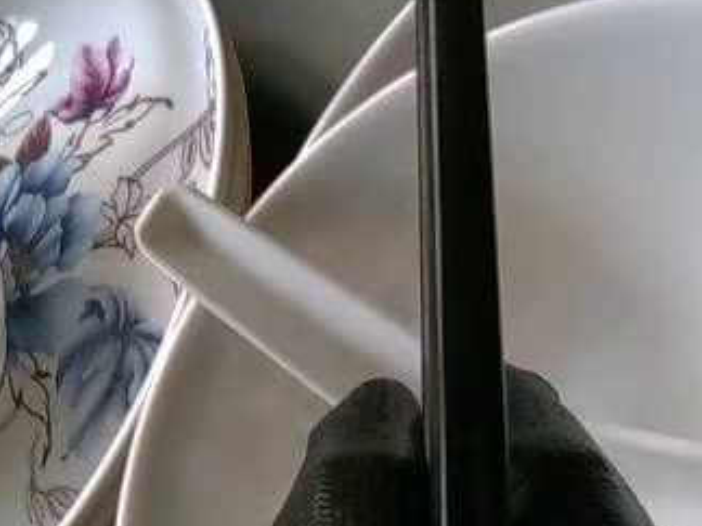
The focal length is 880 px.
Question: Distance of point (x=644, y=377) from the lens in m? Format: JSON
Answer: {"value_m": 0.146}

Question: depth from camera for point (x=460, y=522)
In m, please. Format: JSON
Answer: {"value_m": 0.067}

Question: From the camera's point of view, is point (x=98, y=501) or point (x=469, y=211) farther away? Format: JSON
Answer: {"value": "point (x=98, y=501)"}

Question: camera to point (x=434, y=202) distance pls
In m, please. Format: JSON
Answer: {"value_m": 0.081}

